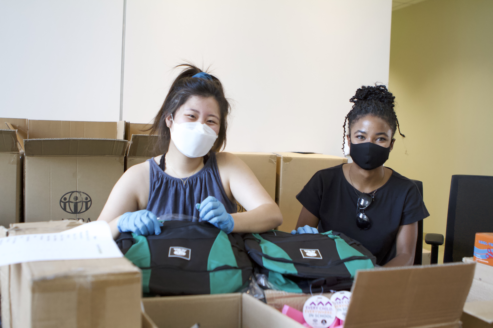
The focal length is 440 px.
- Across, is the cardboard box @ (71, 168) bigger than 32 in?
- No
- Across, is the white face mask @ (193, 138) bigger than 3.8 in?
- Yes
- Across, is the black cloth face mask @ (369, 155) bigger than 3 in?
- Yes
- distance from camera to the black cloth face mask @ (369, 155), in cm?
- 164 cm
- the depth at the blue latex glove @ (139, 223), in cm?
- 112 cm
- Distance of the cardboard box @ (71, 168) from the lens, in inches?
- 66 in
